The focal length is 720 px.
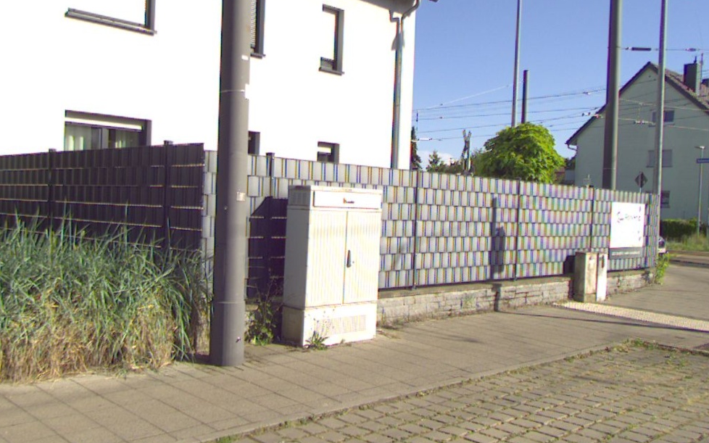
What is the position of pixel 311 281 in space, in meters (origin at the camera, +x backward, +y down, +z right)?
(-7.14, 0.58, -0.44)

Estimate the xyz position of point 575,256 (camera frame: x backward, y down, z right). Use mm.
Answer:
(-12542, 556, 3595)

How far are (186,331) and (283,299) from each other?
1.34 metres

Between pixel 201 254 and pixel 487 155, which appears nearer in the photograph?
pixel 201 254

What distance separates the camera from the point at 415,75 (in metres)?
18.5

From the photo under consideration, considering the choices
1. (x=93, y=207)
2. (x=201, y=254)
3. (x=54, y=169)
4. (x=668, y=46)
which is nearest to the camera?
(x=201, y=254)

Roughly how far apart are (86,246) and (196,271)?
121 centimetres

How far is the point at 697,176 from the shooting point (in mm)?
52461

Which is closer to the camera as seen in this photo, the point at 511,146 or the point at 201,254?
the point at 201,254

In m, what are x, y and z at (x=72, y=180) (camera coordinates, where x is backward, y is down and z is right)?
(-8.30, -0.48, -3.39)

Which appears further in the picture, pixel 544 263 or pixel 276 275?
pixel 544 263

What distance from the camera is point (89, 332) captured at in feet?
18.1

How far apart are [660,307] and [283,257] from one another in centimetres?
696

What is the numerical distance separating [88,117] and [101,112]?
25 cm

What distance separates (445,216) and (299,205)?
3052 millimetres

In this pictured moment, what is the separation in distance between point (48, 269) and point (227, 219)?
155 cm

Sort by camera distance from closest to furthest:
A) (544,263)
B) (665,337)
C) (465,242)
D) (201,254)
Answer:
1. (201,254)
2. (665,337)
3. (465,242)
4. (544,263)

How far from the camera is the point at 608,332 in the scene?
926cm

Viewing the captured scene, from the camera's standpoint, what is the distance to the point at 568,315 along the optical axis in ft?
34.3

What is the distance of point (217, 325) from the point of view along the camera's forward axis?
618cm

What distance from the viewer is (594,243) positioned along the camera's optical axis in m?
13.1

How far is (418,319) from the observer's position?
29.7 feet

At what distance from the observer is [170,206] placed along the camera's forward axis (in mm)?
7050
